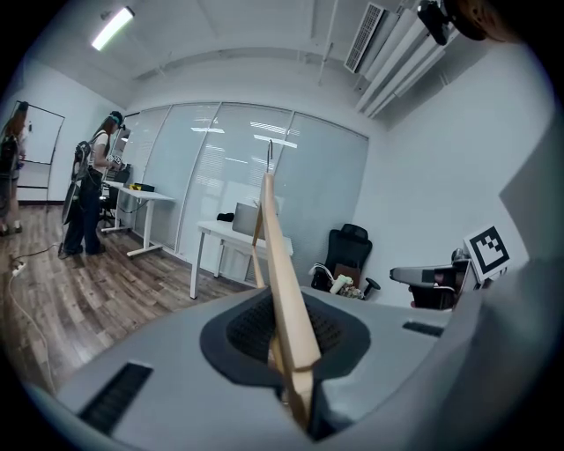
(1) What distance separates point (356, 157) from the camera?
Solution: 1525 millimeters.
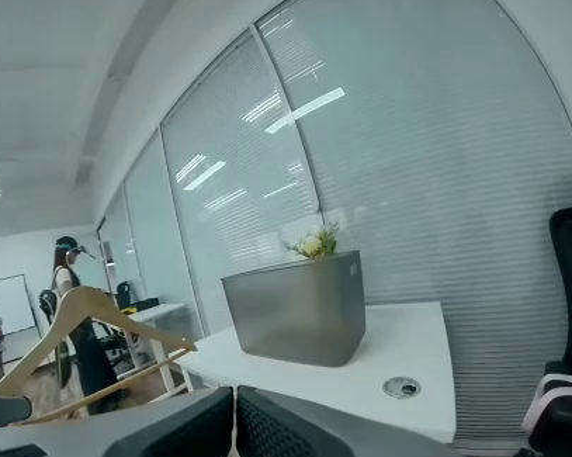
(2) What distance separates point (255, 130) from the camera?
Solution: 1138 millimeters.
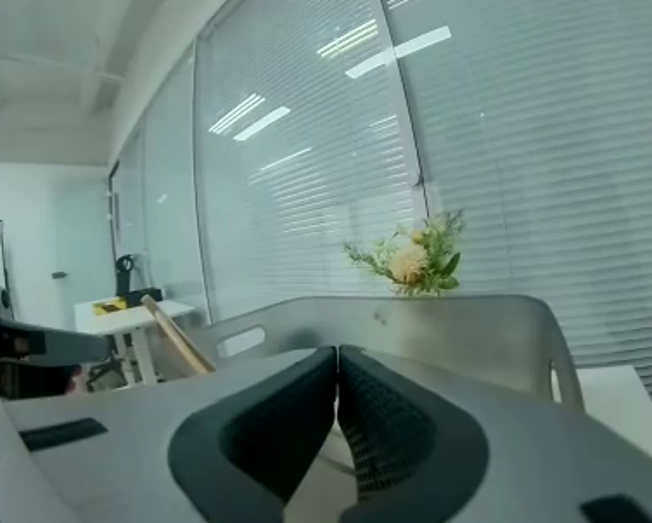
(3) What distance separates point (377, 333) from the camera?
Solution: 366 millimeters.
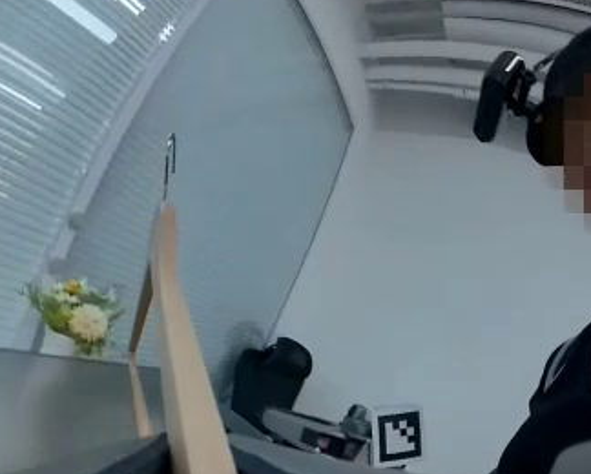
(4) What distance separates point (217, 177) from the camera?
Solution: 836 millimeters.
